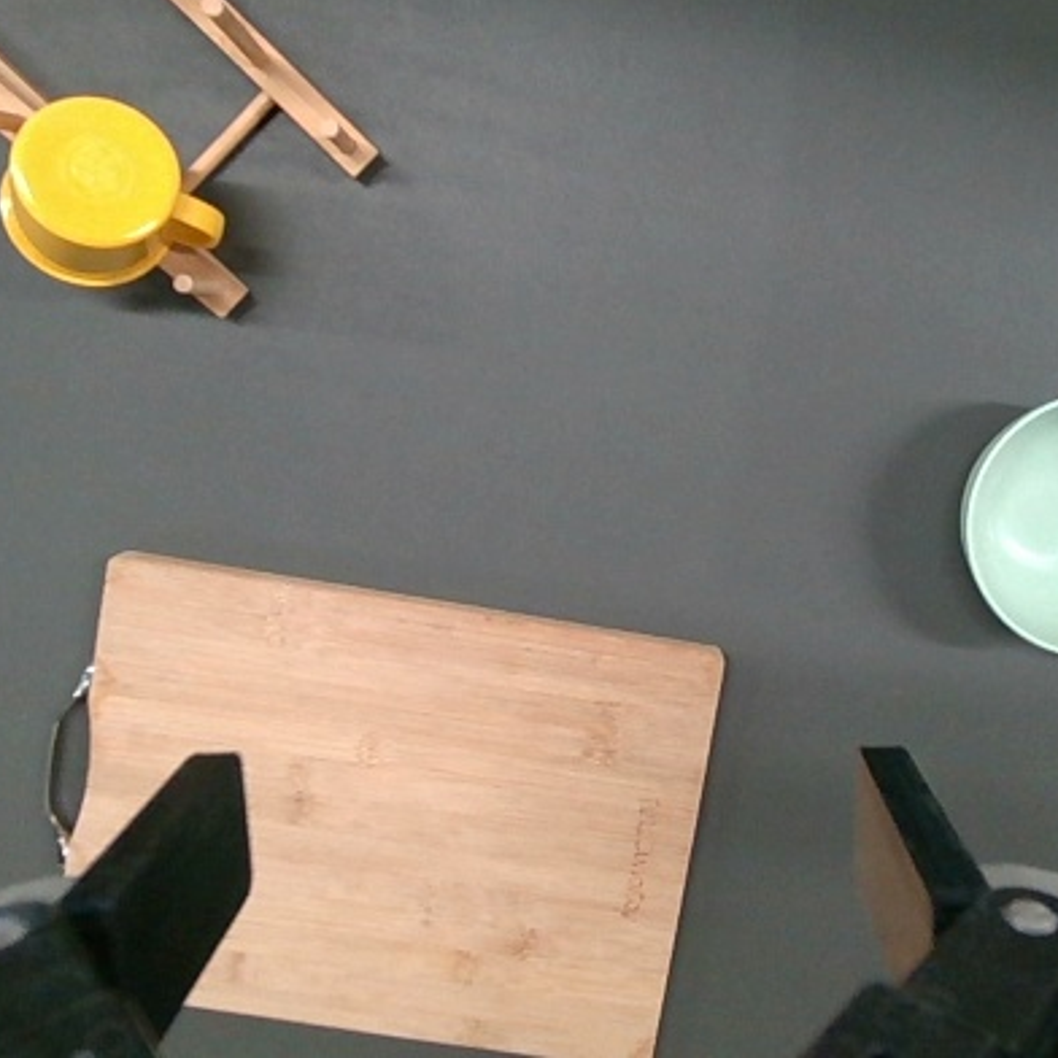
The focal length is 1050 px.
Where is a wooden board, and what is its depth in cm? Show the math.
Pixel: (479, 781)
Edges: (92, 768), (687, 862)
Apparent span = √((687 − 92)² + (862 − 768)²) = 602 px
Physical span ≈ 32.6 cm
Depth = focal length × physical span / apparent span = 1050 × 32.6 / 602 = 56.9 cm
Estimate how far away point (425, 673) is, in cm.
56.0
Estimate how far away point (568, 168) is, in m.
0.560
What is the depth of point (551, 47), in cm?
55.5
